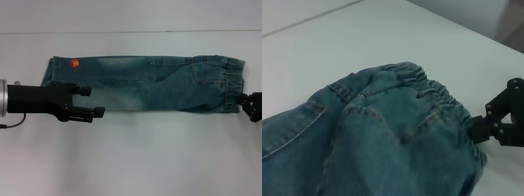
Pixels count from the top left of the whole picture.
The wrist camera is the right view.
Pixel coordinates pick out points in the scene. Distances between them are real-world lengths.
[request] What is the Euclidean distance between the spot at (499, 172) and the spot at (386, 43)? Answer in a sentence.
[reply] Taking depth into account, the spot at (499, 172) and the spot at (386, 43) are 26.5 cm apart.
[request] Estimate the real-world distance between the spot at (455, 82) and the spot at (448, 31). Answer in a sentence.
[reply] Between the spot at (455, 82) and the spot at (448, 31), the distance is 16.5 cm.
[request] Can you tell how far the spot at (291, 37) is from the camera? Answer in a sentence.
[reply] In camera coordinates, the spot at (291, 37) has a depth of 66.7 cm.
